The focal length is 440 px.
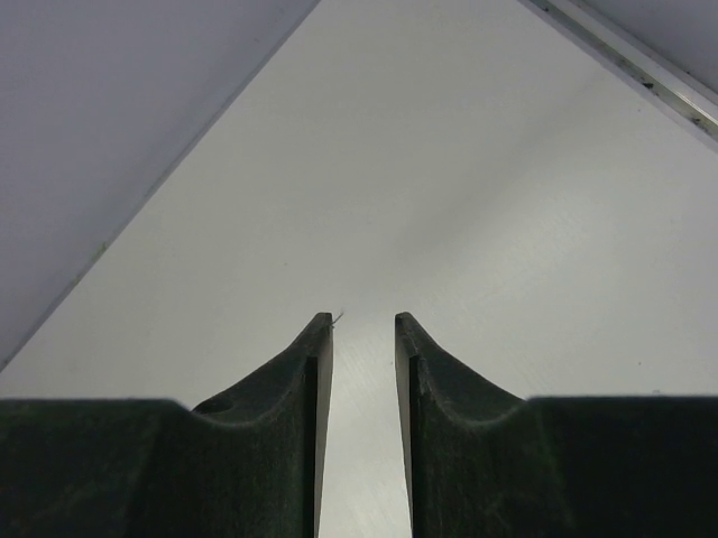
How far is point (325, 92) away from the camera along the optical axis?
49.6cm

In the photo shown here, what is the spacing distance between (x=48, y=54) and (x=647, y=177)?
587mm

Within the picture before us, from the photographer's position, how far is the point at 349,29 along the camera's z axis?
0.496m

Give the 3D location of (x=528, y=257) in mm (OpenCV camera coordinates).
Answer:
(131, -14, 354)

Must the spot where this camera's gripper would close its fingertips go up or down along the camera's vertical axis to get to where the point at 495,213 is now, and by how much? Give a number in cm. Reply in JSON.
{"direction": "up", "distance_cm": 6.8}

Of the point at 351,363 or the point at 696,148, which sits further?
the point at 351,363

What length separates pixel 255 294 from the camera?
0.491 m

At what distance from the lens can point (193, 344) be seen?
526 mm

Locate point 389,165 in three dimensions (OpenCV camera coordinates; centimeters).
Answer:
(2.3, -10.8, 43.5)

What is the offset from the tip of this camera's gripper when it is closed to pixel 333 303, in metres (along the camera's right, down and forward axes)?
(-0.031, 0.012, 0.288)

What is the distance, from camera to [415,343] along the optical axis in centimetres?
11.1

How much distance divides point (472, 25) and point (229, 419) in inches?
17.87

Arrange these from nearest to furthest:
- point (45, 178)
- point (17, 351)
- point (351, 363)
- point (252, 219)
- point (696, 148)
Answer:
point (696, 148) → point (351, 363) → point (252, 219) → point (45, 178) → point (17, 351)

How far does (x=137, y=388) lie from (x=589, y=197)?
557 millimetres

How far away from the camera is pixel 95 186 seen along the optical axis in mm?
610

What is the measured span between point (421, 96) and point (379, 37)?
0.099 m

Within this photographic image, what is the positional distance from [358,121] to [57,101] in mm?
352

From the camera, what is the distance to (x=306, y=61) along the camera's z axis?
521 mm

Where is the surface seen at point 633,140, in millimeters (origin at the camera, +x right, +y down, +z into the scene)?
(203, -102, 331)

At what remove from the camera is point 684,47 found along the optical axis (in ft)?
1.064

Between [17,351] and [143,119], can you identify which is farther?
[17,351]

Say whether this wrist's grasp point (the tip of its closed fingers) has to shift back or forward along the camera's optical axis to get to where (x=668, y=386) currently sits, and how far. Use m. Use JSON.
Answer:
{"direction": "forward", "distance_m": 0.143}

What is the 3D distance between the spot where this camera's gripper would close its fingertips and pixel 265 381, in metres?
0.064

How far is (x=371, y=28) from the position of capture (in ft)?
1.574

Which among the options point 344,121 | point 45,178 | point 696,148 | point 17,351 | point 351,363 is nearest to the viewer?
point 696,148

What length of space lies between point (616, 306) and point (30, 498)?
352 millimetres

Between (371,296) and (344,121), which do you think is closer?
(371,296)
